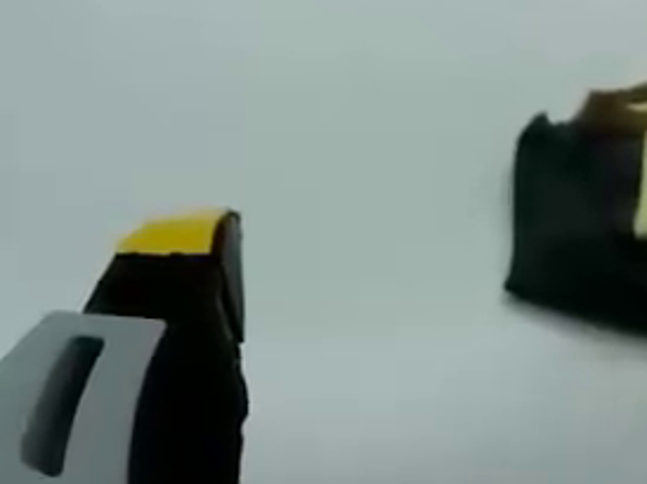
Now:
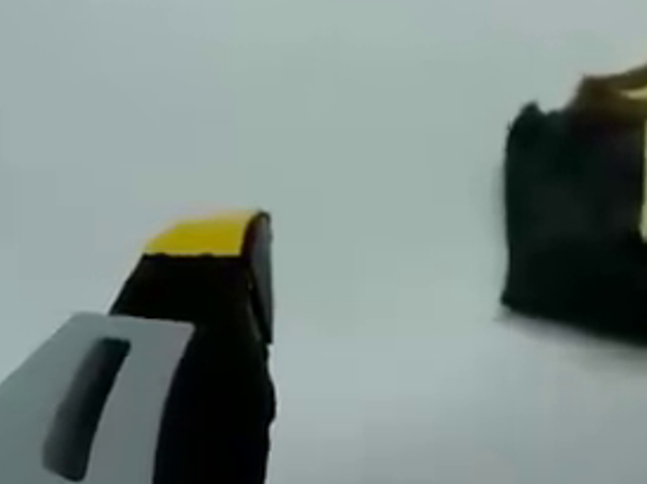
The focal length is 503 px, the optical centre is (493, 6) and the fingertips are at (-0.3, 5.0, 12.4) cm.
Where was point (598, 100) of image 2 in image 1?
[603, 112]
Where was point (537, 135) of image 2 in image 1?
[545, 143]
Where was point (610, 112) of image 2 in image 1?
[613, 123]
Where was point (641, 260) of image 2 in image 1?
[633, 258]
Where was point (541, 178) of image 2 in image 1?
[549, 181]
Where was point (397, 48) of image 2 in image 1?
[418, 61]
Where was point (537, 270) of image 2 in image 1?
[543, 265]
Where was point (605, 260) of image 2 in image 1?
[602, 257]
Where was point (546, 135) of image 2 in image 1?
[554, 143]
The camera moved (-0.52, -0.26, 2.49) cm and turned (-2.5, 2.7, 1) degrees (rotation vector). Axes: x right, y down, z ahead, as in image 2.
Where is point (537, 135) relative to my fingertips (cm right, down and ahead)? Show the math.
Match in image 1: (545, 143)
Lens distortion: too large to triangulate
Depth ≈ 26.5 cm
Right of the camera ≈ 2.4 cm
Down from the camera ≈ 7.0 cm
From the fingertips = (right, down, depth) - fingertips = (2.4, 7.0, 26.5) - (-0.3, 5.0, 12.4) = (2.7, 2.0, 14.1) cm
Between the fingers? no
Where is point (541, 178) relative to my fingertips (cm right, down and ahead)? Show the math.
Match in image 1: (549, 181)
Lens distortion: too large to triangulate
Depth ≈ 23.9 cm
Right of the camera ≈ 2.4 cm
Down from the camera ≈ 8.5 cm
From the fingertips = (right, down, depth) - fingertips = (2.4, 8.5, 23.9) - (-0.3, 5.0, 12.4) = (2.7, 3.5, 11.5) cm
Between the fingers? no
